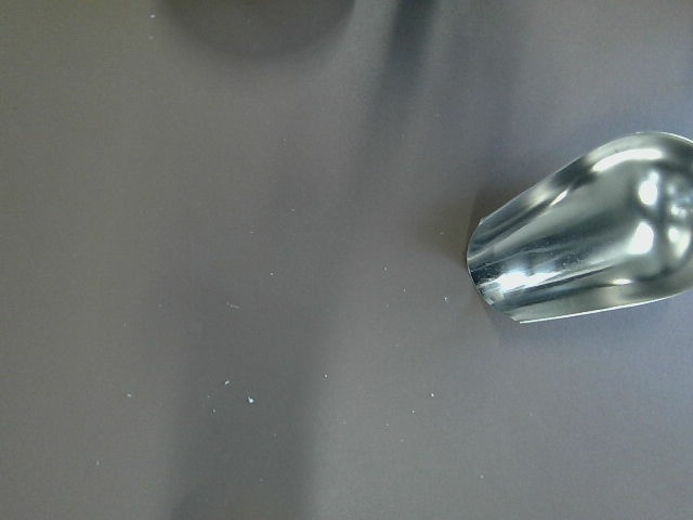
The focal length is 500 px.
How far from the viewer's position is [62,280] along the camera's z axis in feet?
1.078

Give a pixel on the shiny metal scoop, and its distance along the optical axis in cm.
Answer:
(585,260), 30.7 cm

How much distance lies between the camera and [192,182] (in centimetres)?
32.9

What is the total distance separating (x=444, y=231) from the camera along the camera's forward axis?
32.8 centimetres

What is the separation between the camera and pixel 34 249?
0.329m

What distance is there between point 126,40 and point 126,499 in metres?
0.303

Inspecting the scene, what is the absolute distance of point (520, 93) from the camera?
0.329 m

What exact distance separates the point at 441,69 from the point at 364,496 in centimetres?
28.4

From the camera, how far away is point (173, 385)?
0.328 m

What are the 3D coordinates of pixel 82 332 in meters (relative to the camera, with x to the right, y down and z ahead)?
(-0.174, 0.048, 0.328)

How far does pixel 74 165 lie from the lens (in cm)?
33.0

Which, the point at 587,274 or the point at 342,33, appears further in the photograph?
the point at 342,33

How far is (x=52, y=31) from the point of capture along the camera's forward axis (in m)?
0.332

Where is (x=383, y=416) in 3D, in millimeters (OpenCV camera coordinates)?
(23, 103, 326)

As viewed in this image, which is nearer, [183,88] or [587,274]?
[587,274]

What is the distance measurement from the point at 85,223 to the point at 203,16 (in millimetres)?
158

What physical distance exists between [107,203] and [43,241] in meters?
0.049
